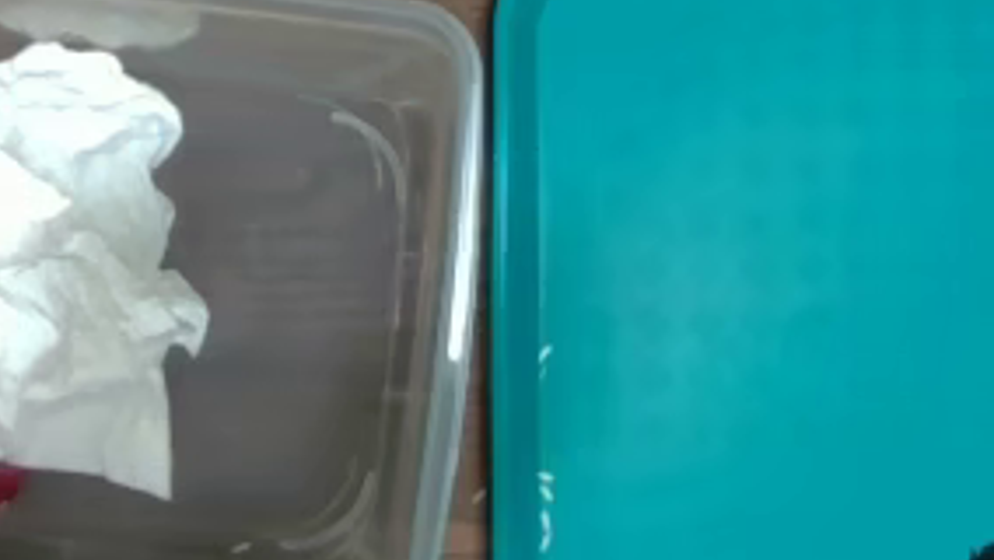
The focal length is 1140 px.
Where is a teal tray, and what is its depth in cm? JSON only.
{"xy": [974, 274], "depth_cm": 38.0}
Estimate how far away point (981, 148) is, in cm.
38.4
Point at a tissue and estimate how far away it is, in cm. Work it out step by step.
Pixel: (8, 148)
Edge pixels: (1, 64), (32, 468)
Apparent size = √((32 − 1)² + (468 − 64)²) = 405 px
Real size ≈ 12.7 cm
Depth = focal length × real size / apparent size = 1140 × 12.7 / 405 = 35.7 cm
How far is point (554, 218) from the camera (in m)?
0.387
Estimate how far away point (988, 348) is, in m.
0.377
